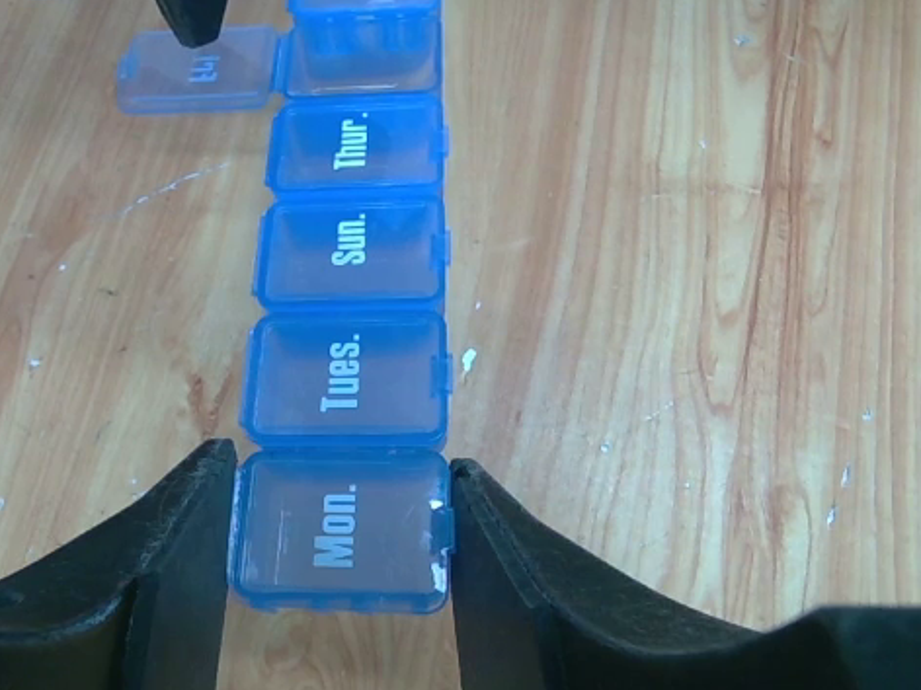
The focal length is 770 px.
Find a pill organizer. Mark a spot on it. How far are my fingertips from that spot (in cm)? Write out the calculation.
Where the fingertips would meet: pixel (343, 468), depth ≈ 14.9 cm
Pill organizer: pixel (338, 531), depth ≈ 13.2 cm
Ahead = object depth − fingertip depth = 13.2 − 14.9 = -1.7 cm
Right of the fingertips ≈ -0.1 cm
Down from the fingertips ≈ 0.9 cm
Distance = √(ahead² + right² + down²) = √((-1.7)² + (-0.1)² + 0.9²) = 1.9 cm
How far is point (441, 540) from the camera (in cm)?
13.1
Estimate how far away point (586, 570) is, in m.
0.089
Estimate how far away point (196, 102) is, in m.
0.224
